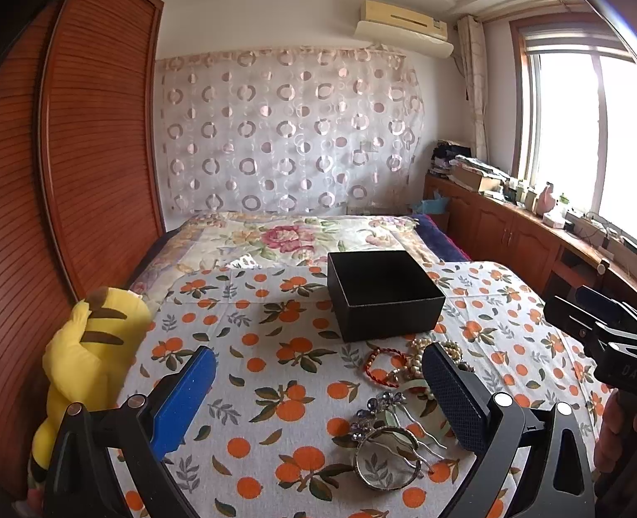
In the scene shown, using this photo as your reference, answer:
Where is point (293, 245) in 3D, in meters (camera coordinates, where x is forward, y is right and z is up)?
(1.158, -0.115, 0.060)

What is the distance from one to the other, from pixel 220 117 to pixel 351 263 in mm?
1981

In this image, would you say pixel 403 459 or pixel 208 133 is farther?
pixel 208 133

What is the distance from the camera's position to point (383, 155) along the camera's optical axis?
2.041 meters

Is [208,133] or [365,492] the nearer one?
[365,492]

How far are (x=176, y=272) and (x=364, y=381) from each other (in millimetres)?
790

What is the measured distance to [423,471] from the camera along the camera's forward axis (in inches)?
5.87

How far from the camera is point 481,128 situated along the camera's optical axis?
1651 millimetres

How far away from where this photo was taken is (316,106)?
1.818 metres

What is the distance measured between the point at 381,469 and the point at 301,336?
0.183 metres

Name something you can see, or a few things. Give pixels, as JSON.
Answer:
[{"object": "yellow plush toy", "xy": [87, 349]}]

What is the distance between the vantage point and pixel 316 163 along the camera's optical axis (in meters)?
2.039

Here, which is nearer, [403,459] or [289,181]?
[403,459]

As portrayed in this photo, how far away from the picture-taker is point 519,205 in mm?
1355

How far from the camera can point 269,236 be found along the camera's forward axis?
1.251 metres

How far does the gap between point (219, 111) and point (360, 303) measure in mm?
2051

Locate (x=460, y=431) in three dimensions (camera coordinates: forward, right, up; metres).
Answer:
(0.061, 0.047, -0.056)

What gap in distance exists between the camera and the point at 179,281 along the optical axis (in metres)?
0.396
